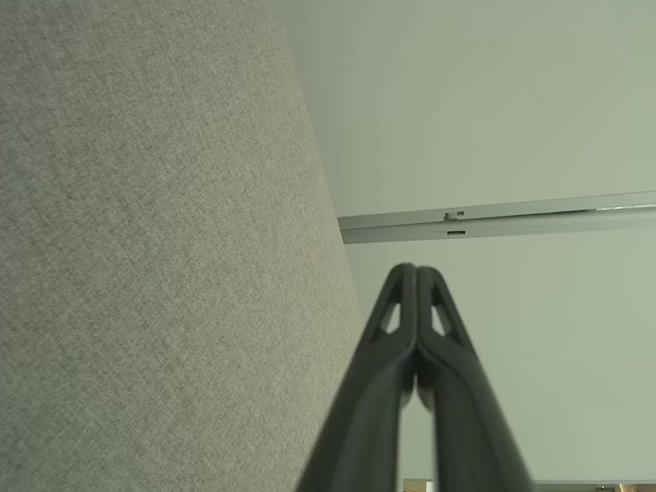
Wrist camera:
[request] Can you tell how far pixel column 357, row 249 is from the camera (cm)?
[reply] 81.8 cm or so.
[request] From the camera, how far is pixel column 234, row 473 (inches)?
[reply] It's about 9.3 in away.
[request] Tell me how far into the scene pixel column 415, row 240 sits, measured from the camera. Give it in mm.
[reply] Depth: 766 mm.
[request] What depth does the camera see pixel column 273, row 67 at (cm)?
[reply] I'd estimate 31.8 cm.
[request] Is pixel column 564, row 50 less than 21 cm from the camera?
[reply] nope
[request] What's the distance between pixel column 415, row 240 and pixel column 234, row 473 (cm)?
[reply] They're about 58.3 cm apart.
